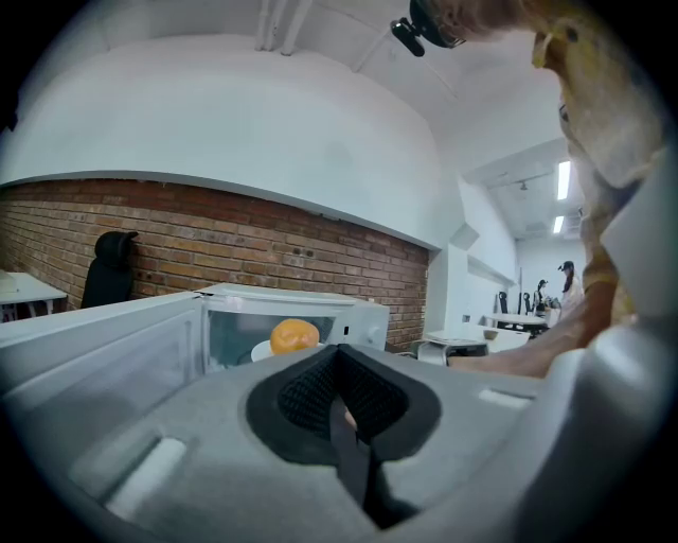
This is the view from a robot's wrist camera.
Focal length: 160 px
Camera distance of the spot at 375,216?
0.892 m
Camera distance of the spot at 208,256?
0.624 m
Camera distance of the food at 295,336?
0.222 m
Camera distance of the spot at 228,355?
0.379 m
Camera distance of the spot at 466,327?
1.064 m
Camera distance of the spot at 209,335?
0.267 m
